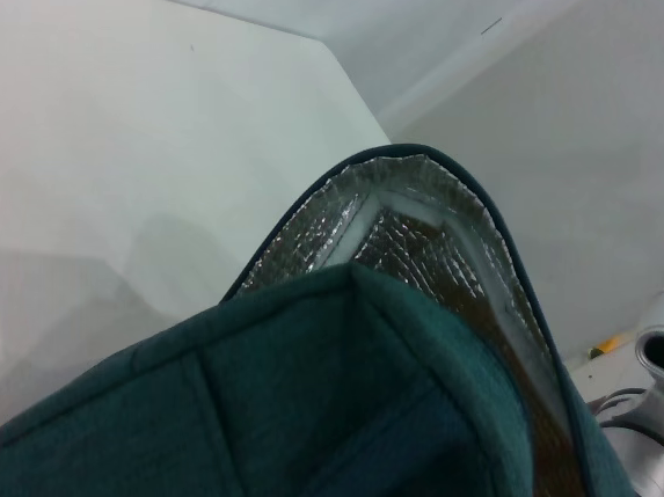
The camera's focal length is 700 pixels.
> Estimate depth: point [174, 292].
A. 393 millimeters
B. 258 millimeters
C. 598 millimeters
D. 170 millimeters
A
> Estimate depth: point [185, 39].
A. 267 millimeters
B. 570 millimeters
B
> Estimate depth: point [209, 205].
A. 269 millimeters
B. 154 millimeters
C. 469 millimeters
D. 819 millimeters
C
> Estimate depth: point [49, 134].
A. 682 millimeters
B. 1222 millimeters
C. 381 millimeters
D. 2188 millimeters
C
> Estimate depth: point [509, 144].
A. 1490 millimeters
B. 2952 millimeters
A
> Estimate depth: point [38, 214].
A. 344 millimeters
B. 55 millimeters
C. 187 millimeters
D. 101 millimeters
A
